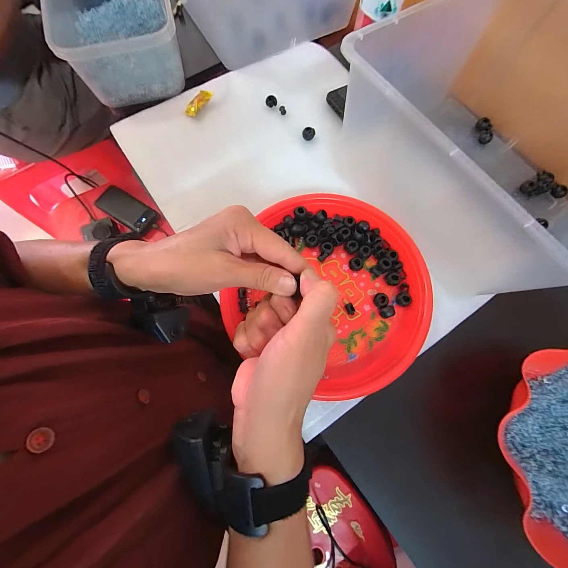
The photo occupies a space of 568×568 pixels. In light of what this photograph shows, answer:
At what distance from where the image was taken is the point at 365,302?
31.7 cm

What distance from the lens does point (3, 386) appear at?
14.0 centimetres

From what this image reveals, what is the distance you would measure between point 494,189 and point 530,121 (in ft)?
1.153

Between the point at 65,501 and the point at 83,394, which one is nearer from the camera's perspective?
the point at 65,501

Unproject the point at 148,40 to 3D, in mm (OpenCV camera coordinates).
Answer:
(-174, -313, 328)

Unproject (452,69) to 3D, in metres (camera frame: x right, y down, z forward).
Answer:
(0.267, -0.338, 0.403)

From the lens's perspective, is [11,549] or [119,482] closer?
[11,549]

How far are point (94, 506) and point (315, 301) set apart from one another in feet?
0.552

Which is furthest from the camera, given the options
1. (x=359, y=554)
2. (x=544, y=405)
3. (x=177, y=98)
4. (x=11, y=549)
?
(x=359, y=554)

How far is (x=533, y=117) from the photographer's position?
0.396 m

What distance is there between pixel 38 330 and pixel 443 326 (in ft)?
1.261

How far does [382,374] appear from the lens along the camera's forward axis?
276 mm

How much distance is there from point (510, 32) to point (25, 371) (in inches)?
25.22

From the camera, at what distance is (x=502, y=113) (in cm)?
41.8

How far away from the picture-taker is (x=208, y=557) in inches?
7.80

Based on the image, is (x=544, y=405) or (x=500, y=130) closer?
(x=544, y=405)

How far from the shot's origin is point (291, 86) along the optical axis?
0.417 metres

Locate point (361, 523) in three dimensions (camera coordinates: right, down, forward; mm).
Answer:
(159, 486, 520)

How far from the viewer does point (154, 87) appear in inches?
15.55

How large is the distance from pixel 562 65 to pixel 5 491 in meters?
0.681

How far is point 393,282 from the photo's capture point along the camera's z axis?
316mm

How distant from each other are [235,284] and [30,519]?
6.10 inches

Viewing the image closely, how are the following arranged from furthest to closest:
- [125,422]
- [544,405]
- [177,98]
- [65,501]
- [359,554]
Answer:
1. [359,554]
2. [177,98]
3. [544,405]
4. [125,422]
5. [65,501]
